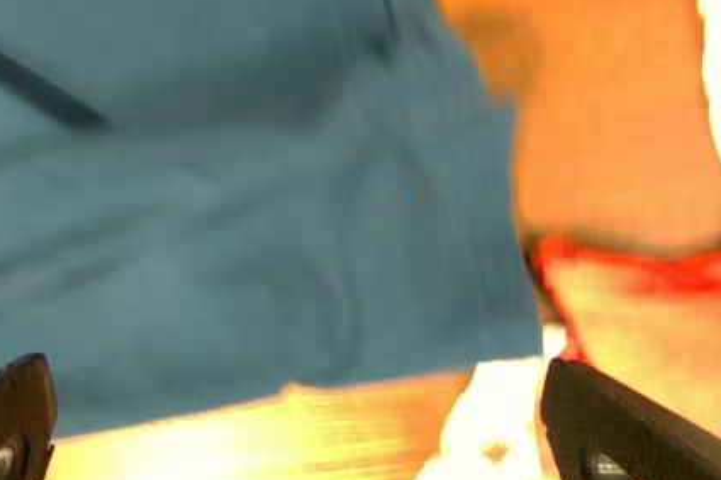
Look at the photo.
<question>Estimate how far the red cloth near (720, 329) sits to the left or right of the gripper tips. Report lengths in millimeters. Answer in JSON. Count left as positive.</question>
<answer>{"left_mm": -149}</answer>
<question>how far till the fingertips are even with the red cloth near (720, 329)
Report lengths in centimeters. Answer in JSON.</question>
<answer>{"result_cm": 8.8}</answer>
